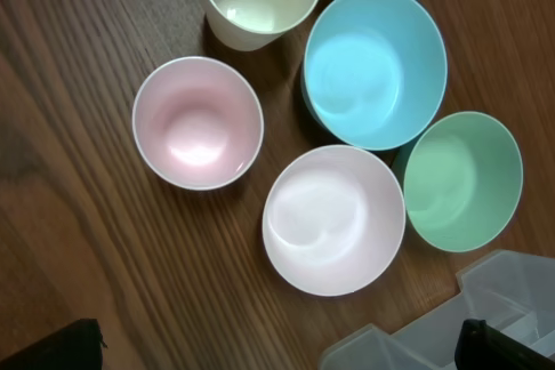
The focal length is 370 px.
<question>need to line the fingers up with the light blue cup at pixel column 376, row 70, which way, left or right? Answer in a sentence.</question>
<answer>Horizontally, the light blue cup at pixel column 376, row 70 is offset from the gripper to the right.</answer>
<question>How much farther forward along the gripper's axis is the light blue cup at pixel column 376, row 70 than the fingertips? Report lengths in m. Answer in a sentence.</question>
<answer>Moving straight along its axis, the tool tip reaches the level of the light blue cup at pixel column 376, row 70 after 0.273 meters.</answer>
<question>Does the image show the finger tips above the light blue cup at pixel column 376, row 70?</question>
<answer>No.</answer>
